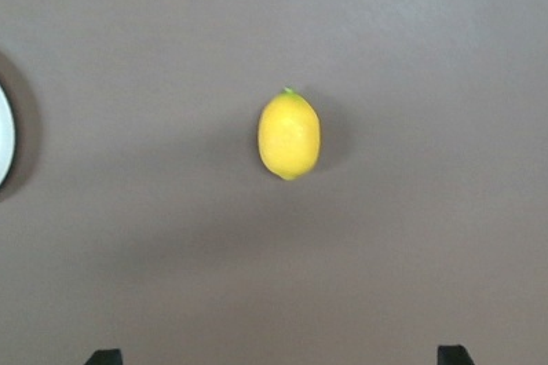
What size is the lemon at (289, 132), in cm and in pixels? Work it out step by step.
Physical size ≈ 9.1 cm
Endpoints: (289, 88), (289, 179)
Size in pixels = 179 - 88 = 91 px
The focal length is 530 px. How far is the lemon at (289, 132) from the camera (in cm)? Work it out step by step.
Depth = focal length × physical size / size in pixels = 530 × 9.1 / 91 = 53.0 cm
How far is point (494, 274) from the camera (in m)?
0.595
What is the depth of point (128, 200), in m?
0.597
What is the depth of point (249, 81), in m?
0.569
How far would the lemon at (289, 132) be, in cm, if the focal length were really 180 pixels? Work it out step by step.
Depth = focal length × physical size / size in pixels = 180 × 9.1 / 91 = 18.0 cm
